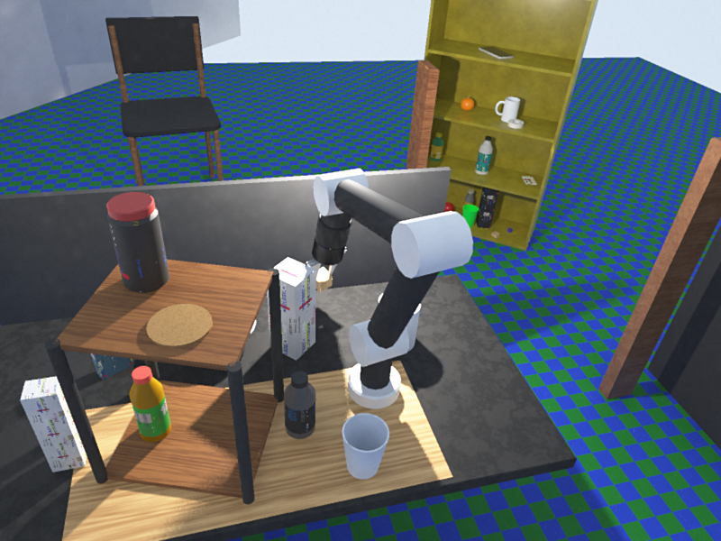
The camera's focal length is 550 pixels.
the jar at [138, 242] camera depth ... 797 millimeters.
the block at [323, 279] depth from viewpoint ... 1266 millimeters.
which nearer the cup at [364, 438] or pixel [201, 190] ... The cup at [364, 438].
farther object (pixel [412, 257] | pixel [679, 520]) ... Pixel [679, 520].
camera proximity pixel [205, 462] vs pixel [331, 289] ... Pixel [205, 462].
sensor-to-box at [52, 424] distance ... 883 millimeters.
